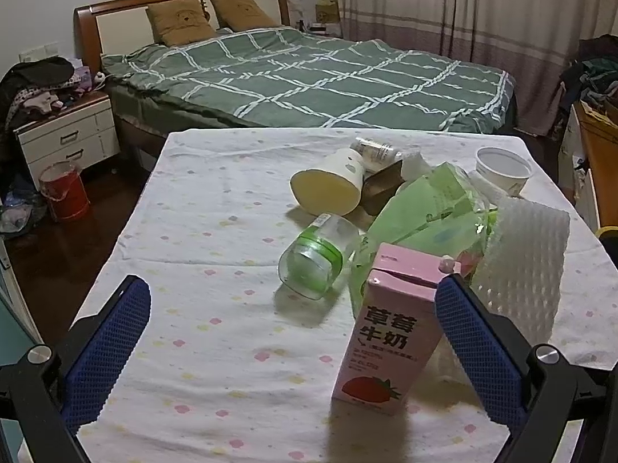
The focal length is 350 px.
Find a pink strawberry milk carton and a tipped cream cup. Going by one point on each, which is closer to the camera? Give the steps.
Pink strawberry milk carton: pixel (386, 334), depth: about 17.6 cm
Tipped cream cup: pixel (329, 181), depth: about 39.4 cm
Compare the depths: 17.6 < 39.4
Answer: pink strawberry milk carton
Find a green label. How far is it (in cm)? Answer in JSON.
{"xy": [318, 259], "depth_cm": 29.3}
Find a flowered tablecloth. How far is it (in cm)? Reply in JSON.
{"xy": [206, 241], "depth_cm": 38.1}
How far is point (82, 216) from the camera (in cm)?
162.6
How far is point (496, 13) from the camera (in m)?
2.347
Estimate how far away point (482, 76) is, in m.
1.749
